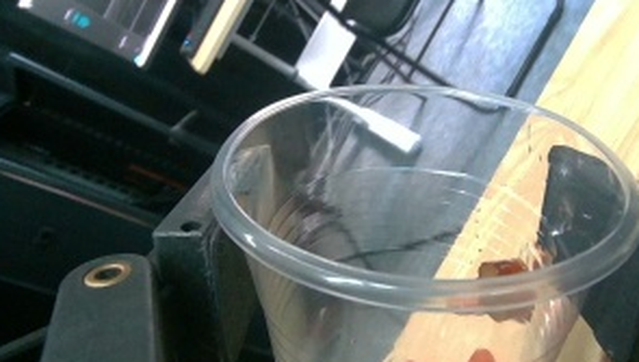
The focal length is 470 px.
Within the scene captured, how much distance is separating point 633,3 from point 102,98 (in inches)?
48.57

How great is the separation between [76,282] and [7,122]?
1.762m

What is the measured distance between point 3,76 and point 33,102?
0.218m

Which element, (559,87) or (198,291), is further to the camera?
(559,87)

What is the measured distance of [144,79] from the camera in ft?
6.239

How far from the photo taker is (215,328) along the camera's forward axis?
0.081 meters

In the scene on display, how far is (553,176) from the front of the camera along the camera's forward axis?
10.1 cm

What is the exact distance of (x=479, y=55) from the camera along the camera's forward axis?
1.500 metres

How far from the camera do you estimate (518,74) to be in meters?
1.312

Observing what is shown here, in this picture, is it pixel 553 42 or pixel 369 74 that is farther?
pixel 369 74

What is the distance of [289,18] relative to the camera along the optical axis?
1902mm

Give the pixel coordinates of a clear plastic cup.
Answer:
(362, 319)

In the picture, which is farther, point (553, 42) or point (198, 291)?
point (553, 42)

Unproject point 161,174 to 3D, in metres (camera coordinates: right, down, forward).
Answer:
(-0.610, -0.027, 1.907)

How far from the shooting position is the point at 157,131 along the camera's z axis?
1.350 meters

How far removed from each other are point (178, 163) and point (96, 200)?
746 millimetres

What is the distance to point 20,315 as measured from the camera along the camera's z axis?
39.13 inches

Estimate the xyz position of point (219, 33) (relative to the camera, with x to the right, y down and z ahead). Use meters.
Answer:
(-0.263, -0.396, 1.280)
